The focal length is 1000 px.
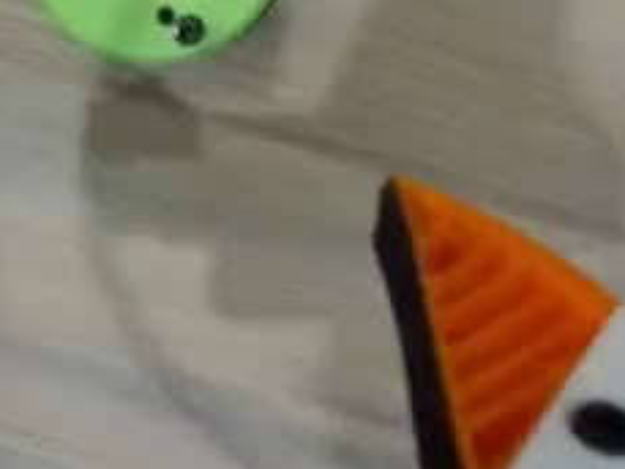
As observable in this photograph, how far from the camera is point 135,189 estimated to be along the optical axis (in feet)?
1.171

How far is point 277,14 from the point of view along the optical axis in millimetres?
343

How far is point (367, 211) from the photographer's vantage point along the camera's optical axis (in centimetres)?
36.2

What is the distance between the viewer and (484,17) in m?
0.346

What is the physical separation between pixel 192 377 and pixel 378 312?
2.86 inches

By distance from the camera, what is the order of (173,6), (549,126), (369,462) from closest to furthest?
1. (173,6)
2. (549,126)
3. (369,462)

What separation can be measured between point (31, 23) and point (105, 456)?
0.168m

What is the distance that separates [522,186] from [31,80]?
176 mm

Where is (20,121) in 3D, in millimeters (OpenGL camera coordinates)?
(-105, 41, -349)

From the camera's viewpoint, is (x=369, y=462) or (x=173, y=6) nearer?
(x=173, y=6)

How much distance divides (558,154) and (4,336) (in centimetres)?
21.0

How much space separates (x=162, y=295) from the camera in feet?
1.206

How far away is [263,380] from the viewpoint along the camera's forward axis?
377 mm

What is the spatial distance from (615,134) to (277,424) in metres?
0.157

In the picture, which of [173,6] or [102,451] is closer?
[173,6]

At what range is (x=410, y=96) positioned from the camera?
352mm

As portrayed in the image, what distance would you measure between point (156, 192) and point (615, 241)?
0.523ft

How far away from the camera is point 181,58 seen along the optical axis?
329 millimetres

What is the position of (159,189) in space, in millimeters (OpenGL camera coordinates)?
(-55, 16, -357)

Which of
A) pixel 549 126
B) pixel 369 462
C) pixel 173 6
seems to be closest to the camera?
pixel 173 6

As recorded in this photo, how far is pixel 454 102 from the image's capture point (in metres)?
0.353

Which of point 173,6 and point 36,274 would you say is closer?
point 173,6

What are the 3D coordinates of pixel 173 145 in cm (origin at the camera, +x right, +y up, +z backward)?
(-5.0, 3.2, -35.3)
